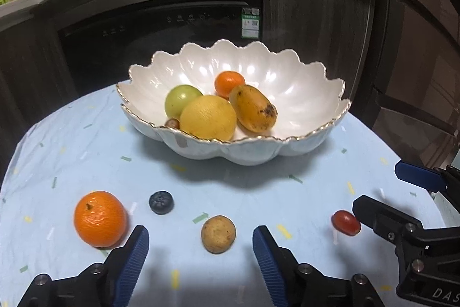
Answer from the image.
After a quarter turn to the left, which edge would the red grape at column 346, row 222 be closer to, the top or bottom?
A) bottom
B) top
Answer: B) top
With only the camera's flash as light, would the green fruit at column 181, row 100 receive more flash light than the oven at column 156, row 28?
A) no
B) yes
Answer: B) yes
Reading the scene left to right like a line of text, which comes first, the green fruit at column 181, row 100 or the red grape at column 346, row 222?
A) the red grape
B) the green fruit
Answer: B) the green fruit
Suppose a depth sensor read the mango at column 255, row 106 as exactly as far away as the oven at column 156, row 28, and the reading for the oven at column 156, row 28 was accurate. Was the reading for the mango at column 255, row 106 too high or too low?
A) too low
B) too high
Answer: B) too high
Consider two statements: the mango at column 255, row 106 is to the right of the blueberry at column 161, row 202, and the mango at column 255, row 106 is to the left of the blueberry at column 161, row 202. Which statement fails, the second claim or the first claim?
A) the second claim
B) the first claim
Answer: A) the second claim
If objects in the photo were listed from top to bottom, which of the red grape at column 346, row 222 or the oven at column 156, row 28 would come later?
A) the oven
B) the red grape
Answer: B) the red grape
